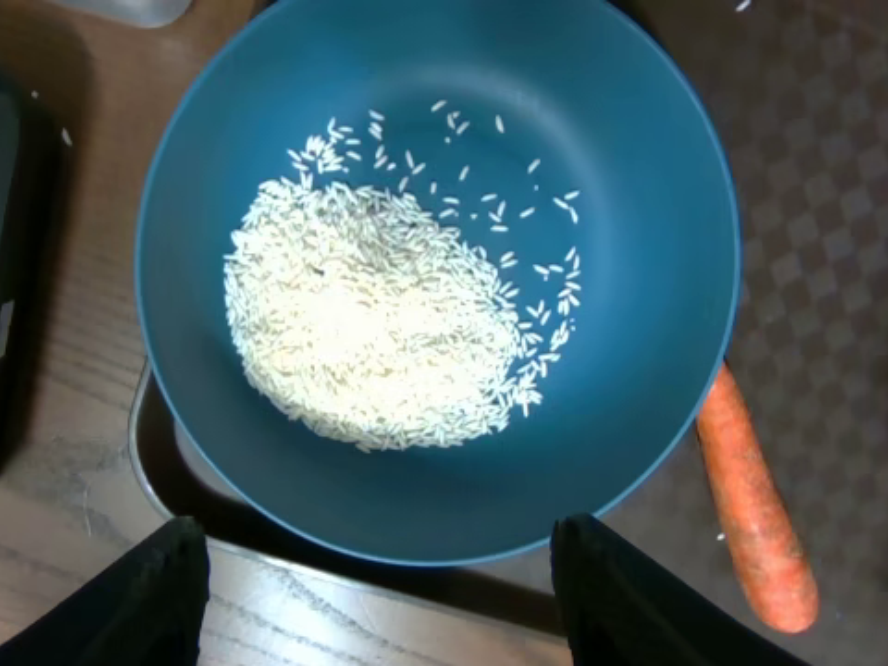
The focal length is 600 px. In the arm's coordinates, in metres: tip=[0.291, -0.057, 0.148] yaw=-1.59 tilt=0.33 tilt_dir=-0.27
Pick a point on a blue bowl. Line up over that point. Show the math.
Blue bowl: pixel (552, 63)
Spot straight below the gripper: (348, 368)
Offset right in the picture ~ 0.073 m
Offset up in the picture ~ 0.113 m
Picture right, in the arm's axes = (cos(yaw), sin(yaw)) = (cos(-1.59), sin(-1.59)) = (-0.019, -1.000)
Picture up, in the arm's axes = (-sin(yaw), cos(yaw)) = (1.000, -0.019)
Move = offset right * picture right + offset up * picture up = 0.073 * (-0.019, -1.000) + 0.113 * (1.000, -0.019) = (0.112, -0.075) m
Goal = tip + move = (0.291, -0.057) + (0.112, -0.075) = (0.403, -0.132) m
Length of the move = sqrt(0.112**2 + (-0.075)**2) = 0.135 m
Lined up before the move (within 0.02 m)? 0.135 >= 0.02, so no
